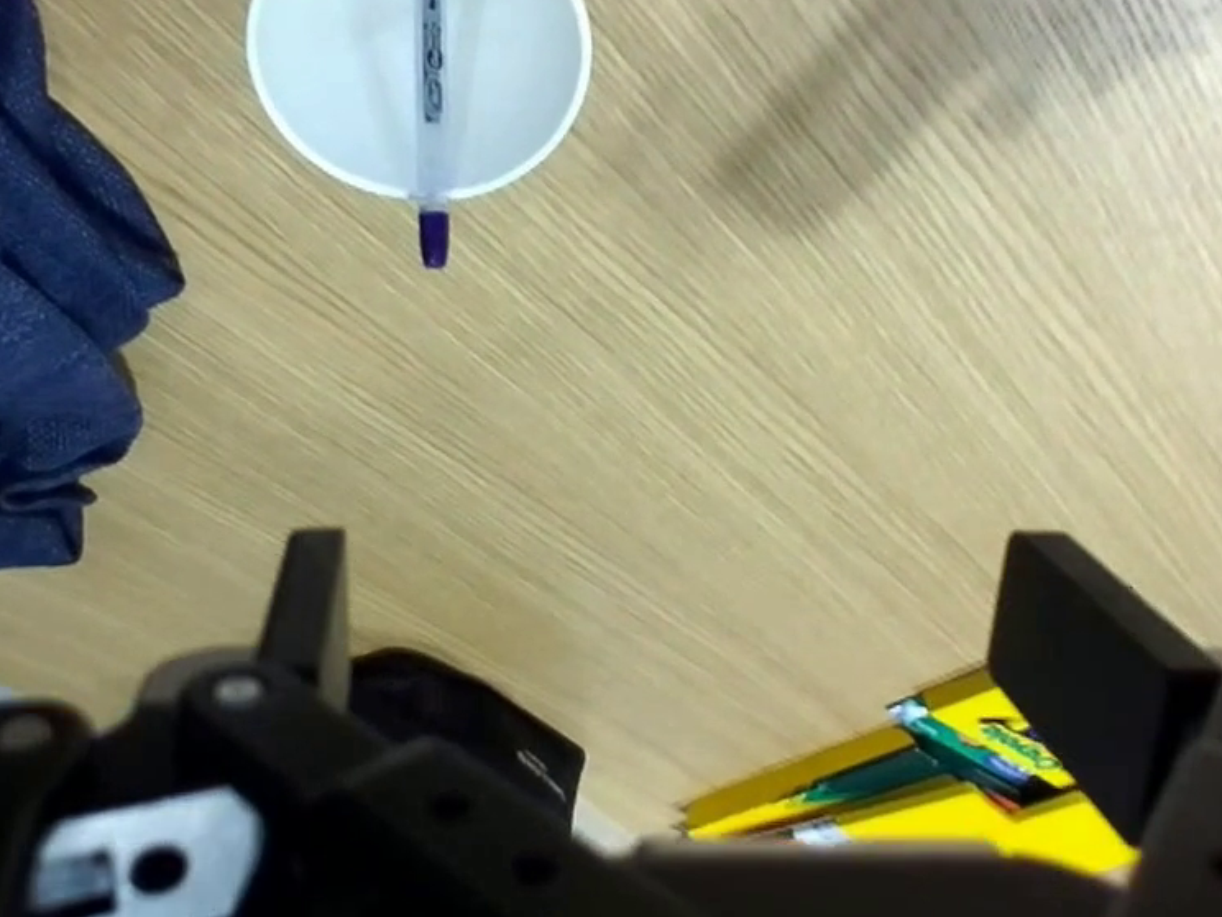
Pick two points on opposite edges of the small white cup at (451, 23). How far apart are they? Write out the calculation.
Real size: about 8.7 cm
Opposite edges: (248, 23), (588, 23)
Size in pixels = 588 - 248 = 340 px
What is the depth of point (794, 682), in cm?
74.7
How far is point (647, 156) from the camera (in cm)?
45.3
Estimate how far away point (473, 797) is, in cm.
9.3
